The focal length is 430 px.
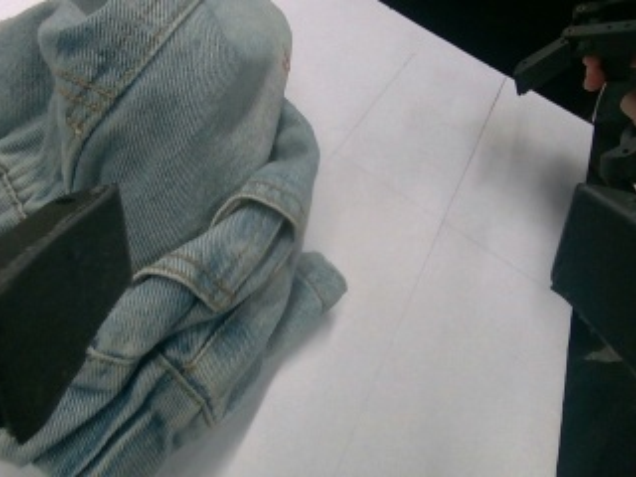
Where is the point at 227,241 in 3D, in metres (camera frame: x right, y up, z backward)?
(-0.030, -0.001, -0.145)

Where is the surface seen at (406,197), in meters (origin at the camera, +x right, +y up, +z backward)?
(0.064, 0.029, -0.312)

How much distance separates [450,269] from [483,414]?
3.60 inches

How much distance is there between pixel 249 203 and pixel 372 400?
12.7 cm

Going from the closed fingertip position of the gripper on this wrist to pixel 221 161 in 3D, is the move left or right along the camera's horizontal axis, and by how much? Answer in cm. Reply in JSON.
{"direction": "left", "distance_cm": 3.8}

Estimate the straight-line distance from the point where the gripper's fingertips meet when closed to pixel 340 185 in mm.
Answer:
193

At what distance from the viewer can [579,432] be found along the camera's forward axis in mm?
247

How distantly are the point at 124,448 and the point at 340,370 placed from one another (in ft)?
0.379

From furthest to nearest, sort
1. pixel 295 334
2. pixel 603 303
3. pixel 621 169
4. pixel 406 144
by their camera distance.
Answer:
pixel 406 144 > pixel 621 169 > pixel 295 334 > pixel 603 303

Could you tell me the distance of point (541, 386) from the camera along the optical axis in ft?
0.849

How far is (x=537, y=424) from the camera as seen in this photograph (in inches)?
9.59

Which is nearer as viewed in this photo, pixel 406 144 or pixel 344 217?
pixel 344 217

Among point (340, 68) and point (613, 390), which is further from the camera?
point (340, 68)

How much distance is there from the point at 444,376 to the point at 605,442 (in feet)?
0.338

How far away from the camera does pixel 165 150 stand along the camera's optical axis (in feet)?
0.449

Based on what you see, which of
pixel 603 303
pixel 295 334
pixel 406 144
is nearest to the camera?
pixel 603 303

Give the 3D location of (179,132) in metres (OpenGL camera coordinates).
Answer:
(-0.044, 0.034, -0.136)

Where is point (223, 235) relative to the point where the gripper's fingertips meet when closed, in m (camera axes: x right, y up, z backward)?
(-0.035, -0.004, -0.037)

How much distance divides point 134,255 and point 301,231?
6.3 cm

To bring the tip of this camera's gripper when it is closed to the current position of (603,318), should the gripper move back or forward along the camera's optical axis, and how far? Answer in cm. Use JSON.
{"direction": "back", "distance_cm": 3.0}

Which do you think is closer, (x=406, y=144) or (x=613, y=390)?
(x=613, y=390)

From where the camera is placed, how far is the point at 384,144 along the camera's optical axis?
0.337m

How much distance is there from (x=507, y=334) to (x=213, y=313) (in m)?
0.203

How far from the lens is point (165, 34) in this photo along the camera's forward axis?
0.421ft

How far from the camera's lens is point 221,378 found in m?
0.149

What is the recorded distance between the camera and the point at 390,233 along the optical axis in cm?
28.8

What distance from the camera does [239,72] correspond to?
14.8 cm
